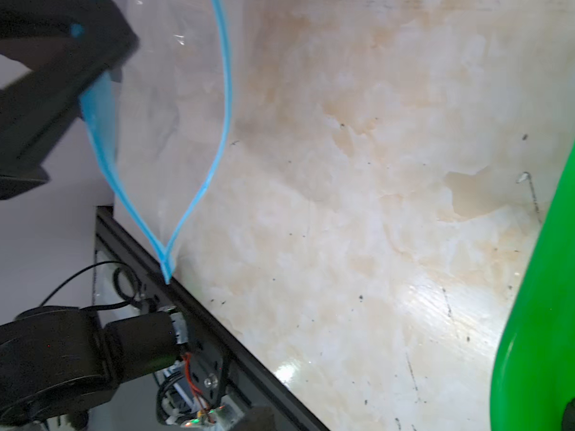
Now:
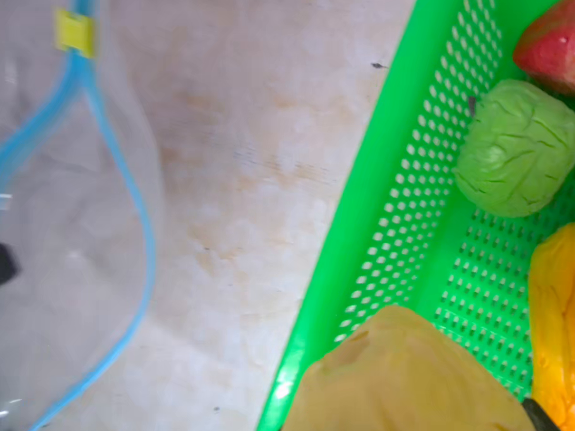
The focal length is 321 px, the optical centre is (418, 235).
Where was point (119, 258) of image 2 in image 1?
[264, 147]
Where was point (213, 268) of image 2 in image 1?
[350, 146]
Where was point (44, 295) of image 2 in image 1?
[211, 189]
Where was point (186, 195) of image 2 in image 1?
[319, 66]
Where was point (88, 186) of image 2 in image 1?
[233, 78]
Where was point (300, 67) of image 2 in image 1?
out of view
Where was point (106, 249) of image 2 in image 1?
[253, 139]
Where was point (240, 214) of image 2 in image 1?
[376, 76]
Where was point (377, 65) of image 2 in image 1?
out of view
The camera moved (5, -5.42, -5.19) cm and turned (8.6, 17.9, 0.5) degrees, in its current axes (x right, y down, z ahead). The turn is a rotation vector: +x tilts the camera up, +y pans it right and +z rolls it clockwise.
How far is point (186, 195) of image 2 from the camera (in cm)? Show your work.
Same point in image 1: (319, 66)
Lens distortion: small, but non-square pixels can throw off triangulation
Estimated depth ≈ 28.6 cm
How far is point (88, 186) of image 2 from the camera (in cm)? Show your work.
Same point in image 1: (233, 78)
Lens distortion: small, but non-square pixels can throw off triangulation
Estimated depth ≈ 31.4 cm
